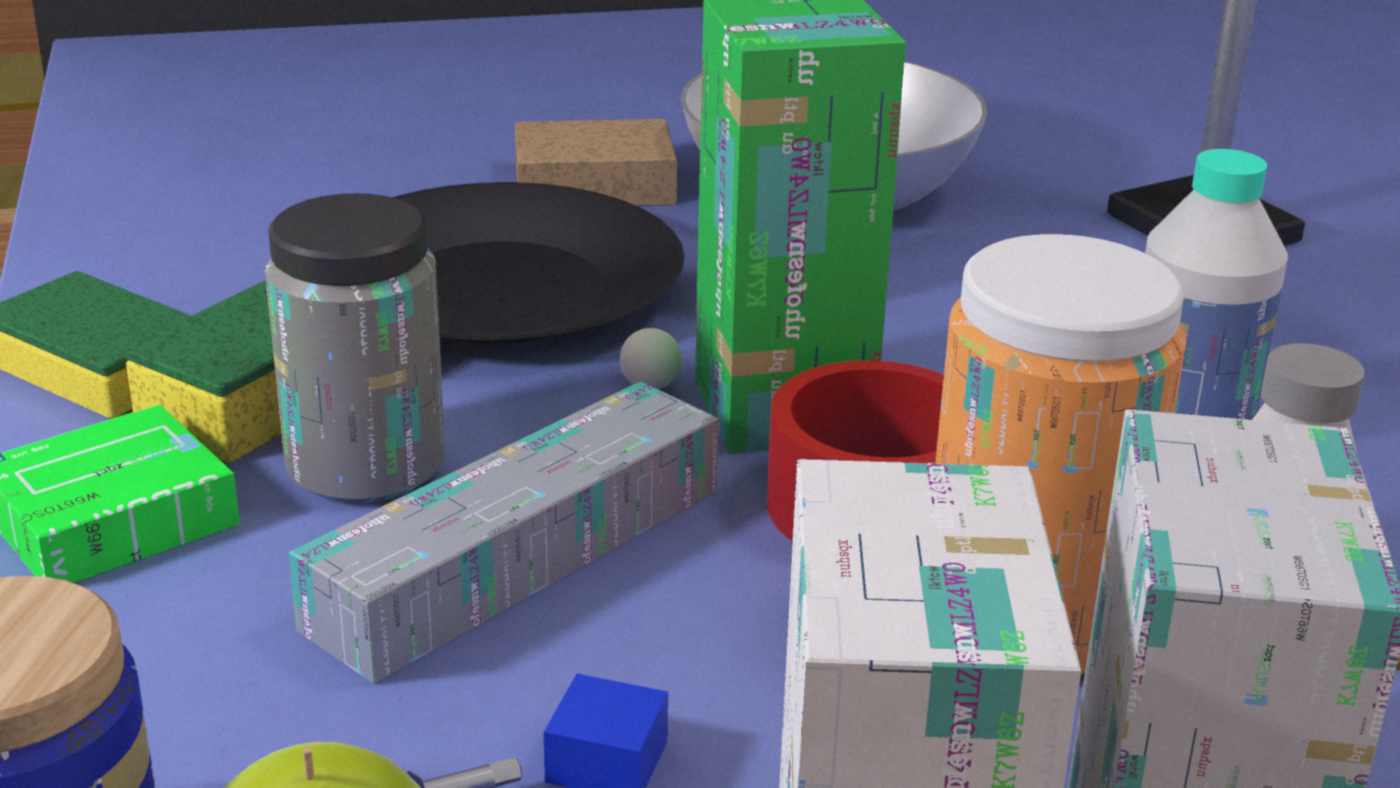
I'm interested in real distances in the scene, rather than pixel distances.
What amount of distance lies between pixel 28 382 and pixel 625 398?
302 millimetres

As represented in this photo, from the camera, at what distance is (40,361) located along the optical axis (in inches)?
34.51

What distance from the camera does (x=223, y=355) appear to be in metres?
0.836

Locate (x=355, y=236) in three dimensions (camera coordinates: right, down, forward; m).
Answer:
(-0.141, -0.065, 0.761)

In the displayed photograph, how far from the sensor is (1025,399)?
25.47 inches

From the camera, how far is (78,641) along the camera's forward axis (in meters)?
0.558

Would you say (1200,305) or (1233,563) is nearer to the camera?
(1233,563)

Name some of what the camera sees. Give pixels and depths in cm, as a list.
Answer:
- jar [356,346]: 76.3 cm
- sponge [79,338]: 87.2 cm

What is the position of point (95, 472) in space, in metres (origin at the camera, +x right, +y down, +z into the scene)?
(-0.252, 0.033, 0.772)

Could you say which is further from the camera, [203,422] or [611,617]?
[203,422]

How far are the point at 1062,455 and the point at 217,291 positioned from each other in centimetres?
51.3

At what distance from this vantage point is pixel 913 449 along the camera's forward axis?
83.5cm

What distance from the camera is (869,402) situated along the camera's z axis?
0.830 m

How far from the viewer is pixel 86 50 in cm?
131.9

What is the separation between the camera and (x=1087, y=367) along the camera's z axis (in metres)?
0.640

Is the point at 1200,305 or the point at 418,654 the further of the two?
the point at 1200,305

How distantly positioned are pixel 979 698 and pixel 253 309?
50.8 centimetres

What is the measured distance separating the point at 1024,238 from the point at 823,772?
277mm
